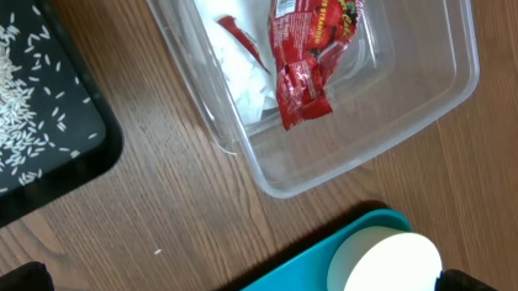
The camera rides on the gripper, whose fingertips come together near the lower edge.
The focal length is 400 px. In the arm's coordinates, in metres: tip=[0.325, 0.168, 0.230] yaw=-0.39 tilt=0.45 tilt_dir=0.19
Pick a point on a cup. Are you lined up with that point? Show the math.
Cup: at (384, 271)
Where the gripper would land: (130, 124)
Offset right in the image ≈ 0.221 m
Offset up in the image ≈ -0.146 m
Image right, in the arm's axes = (cos(yaw), sin(yaw)) = (cos(-0.39), sin(-0.39)) = (0.925, -0.380)
Image up, in the arm's axes = (-sin(yaw), cos(yaw)) = (0.380, 0.925)
Move = offset right · image right + offset up · image up = 0.221 · (0.925, -0.380) + (-0.146) · (0.380, 0.925) = (0.149, -0.219) m
Goal = tip + move = (0.325, 0.168) + (0.149, -0.219) = (0.474, -0.051) m
Length of the move = √(0.149² + (-0.219)²) = 0.265 m
Lined up (within 0.02 m)? 0.265 ≥ 0.02, so no
